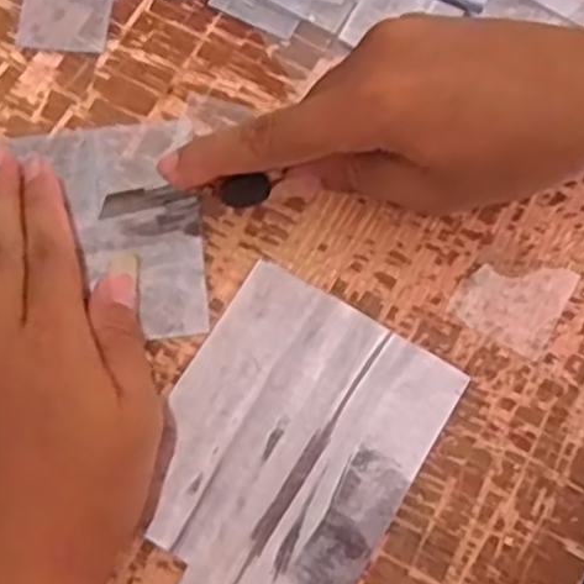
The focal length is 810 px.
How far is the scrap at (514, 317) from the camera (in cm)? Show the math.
Opposite edges: (457, 289), (550, 339)
Physical span ≈ 4.7 cm
Span in pixels = sqrt((550 - 457)^2 + (339 - 289)^2) = 106 px
Distance = focal length * physical span / span in pixels = 810 * 4.7 / 106 = 35.9 cm
